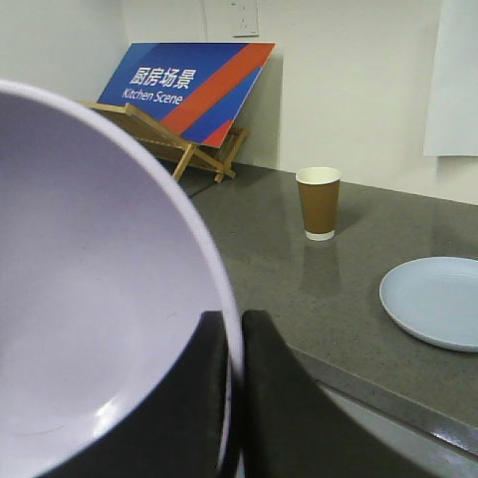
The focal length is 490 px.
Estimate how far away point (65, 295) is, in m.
0.17
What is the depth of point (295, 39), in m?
1.19
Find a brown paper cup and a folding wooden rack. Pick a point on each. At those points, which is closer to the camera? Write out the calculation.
Brown paper cup: pixel (318, 183), depth ~ 99.7 cm
Folding wooden rack: pixel (164, 143), depth ~ 123.5 cm
Compare the depths: 99.7 < 123.5
Closer: brown paper cup
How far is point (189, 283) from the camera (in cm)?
14.7
